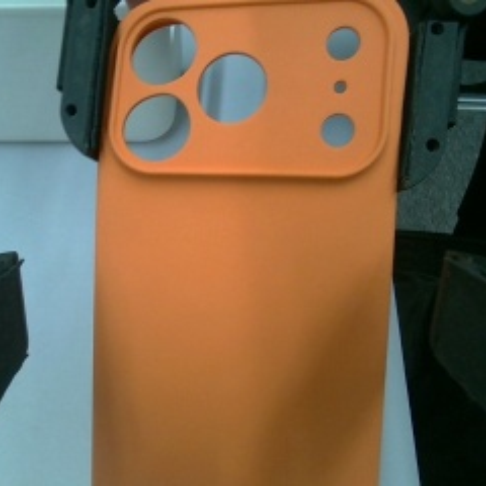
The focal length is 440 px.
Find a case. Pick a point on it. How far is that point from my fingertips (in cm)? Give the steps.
Where the fingertips would meet: pixel (220, 272), depth ≈ 11.4 cm
Case: pixel (244, 294), depth ≈ 10.3 cm
Ahead = object depth − fingertip depth = 10.3 − 11.4 = -1.1 cm
Right of the fingertips ≈ 0.5 cm
Down from the fingertips ≈ 0.5 cm
Distance = √(ahead² + right² + down²) = √((-1.1)² + 0.5² + 0.5²) = 1.3 cm
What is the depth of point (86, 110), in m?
0.111
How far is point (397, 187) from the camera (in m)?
0.107
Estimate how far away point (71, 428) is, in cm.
19.1
